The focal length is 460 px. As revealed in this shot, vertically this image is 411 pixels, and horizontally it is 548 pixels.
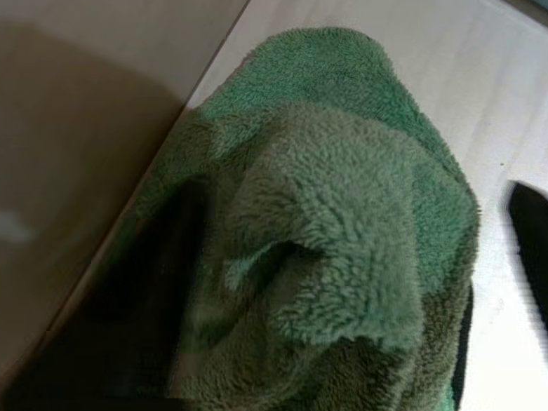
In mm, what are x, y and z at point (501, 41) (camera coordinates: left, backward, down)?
(-96, -184, -69)

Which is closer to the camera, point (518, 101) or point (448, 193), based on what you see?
point (448, 193)

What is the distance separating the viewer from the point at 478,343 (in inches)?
6.97

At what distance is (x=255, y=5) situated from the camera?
7.24 inches

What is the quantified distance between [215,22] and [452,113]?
102mm

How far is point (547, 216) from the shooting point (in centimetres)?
8.0

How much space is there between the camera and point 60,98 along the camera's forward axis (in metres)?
0.18

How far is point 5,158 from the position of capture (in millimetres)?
178

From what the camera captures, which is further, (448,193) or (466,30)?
(466,30)

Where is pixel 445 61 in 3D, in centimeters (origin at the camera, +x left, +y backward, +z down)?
(-7.2, -18.3, -6.0)

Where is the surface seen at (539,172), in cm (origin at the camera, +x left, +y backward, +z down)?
(-11.2, -18.1, -1.4)

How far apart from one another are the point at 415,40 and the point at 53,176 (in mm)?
152

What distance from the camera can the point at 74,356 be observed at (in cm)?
6.3

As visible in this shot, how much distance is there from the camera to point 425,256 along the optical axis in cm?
9.3

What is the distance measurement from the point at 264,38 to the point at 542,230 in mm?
137

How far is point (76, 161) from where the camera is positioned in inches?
7.01

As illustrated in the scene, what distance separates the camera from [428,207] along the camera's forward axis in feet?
0.31

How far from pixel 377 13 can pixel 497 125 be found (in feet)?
0.22

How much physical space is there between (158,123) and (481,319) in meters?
0.15

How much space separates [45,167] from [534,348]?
0.21 meters
